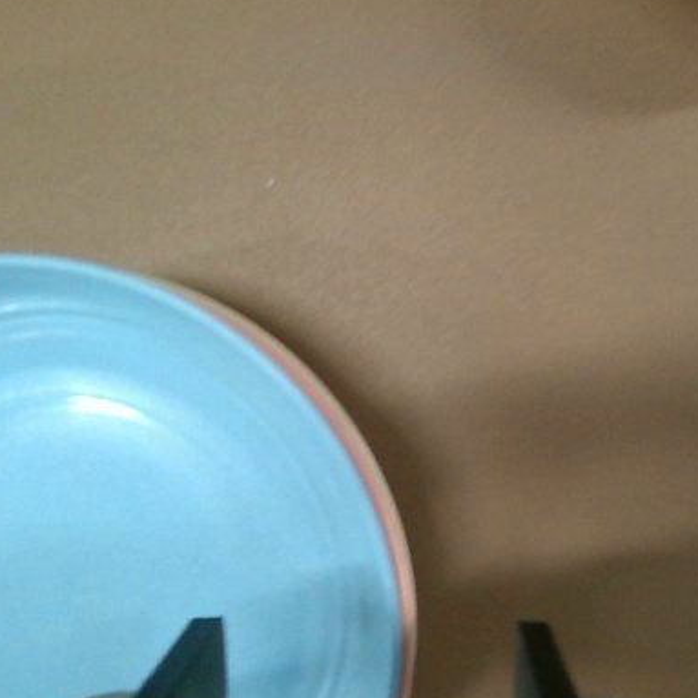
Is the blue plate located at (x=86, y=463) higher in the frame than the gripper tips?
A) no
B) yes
B)
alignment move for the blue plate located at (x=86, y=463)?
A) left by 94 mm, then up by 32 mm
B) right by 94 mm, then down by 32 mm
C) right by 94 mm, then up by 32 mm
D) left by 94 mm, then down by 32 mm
A)
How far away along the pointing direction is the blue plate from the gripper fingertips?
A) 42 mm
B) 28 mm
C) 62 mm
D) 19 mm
C)
